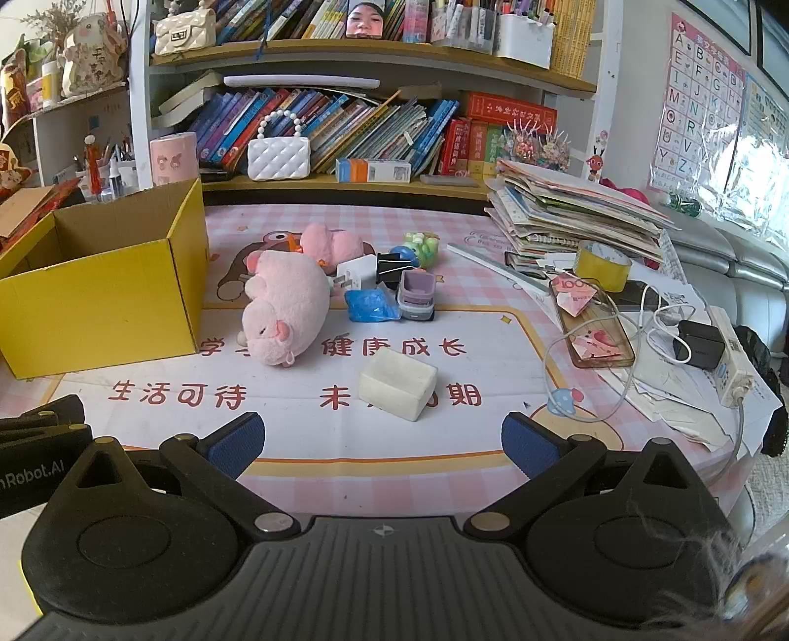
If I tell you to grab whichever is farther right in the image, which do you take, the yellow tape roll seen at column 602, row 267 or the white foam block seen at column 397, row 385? the yellow tape roll
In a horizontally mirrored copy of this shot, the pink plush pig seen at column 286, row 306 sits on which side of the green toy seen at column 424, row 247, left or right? right
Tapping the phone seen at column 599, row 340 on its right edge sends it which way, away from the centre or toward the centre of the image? toward the centre
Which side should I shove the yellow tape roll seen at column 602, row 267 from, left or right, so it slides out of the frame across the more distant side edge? right
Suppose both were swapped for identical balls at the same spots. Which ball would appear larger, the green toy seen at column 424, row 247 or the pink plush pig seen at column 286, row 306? the pink plush pig
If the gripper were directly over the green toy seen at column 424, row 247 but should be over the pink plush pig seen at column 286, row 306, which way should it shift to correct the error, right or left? left
